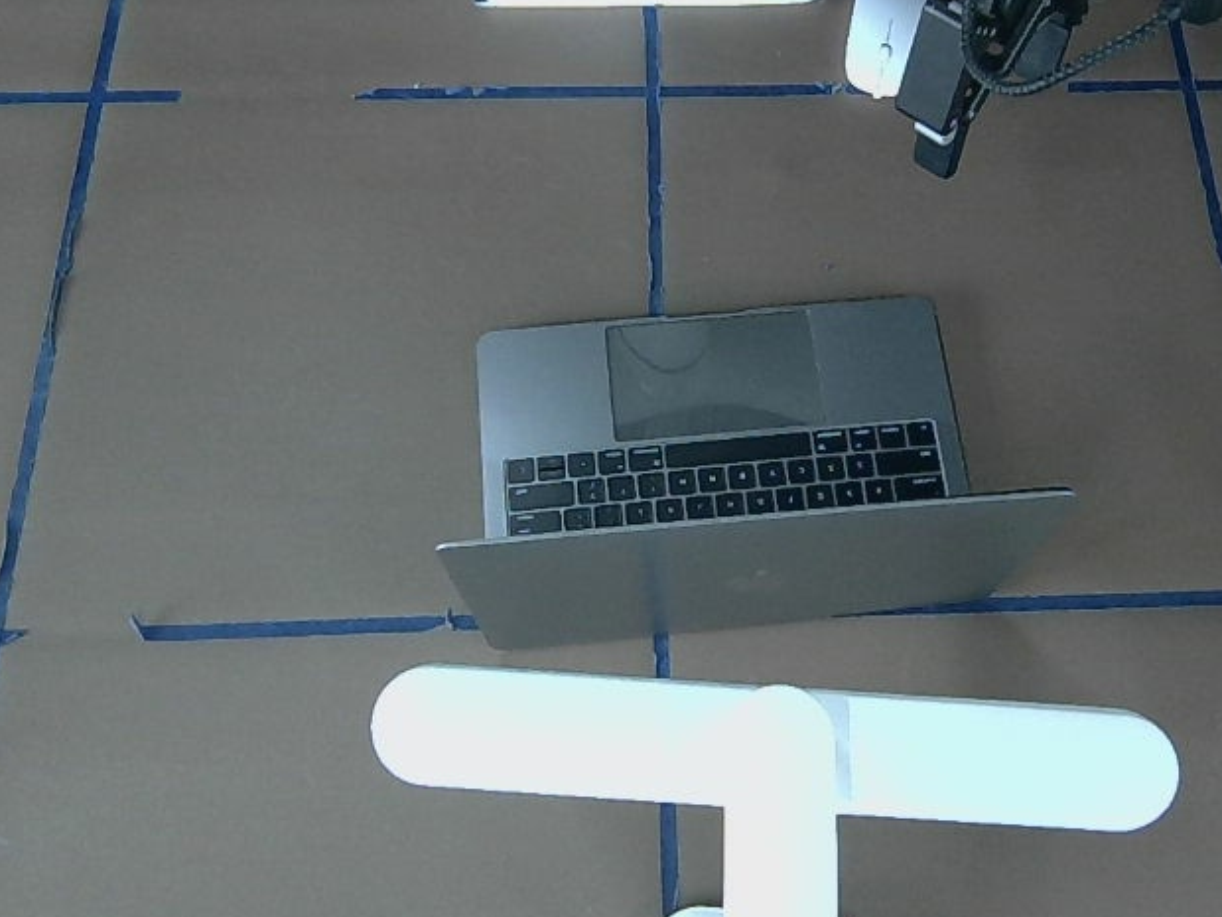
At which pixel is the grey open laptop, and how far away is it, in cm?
(592, 501), 85.2 cm
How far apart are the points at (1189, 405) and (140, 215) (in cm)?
72.5
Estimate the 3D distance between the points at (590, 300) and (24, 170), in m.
0.409
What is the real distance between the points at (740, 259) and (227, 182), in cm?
36.1
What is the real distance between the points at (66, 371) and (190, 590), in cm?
18.0
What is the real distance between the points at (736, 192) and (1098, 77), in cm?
29.3
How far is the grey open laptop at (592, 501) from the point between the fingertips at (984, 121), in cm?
34.0
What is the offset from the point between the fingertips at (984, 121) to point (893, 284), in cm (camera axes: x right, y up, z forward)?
-1.8, -4.9, 26.0
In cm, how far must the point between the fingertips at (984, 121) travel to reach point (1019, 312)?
27.6
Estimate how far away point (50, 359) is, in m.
0.886
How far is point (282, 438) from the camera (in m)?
0.875
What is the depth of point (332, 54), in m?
1.006
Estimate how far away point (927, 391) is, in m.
0.897
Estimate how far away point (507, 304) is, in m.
0.919
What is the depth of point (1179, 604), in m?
0.851
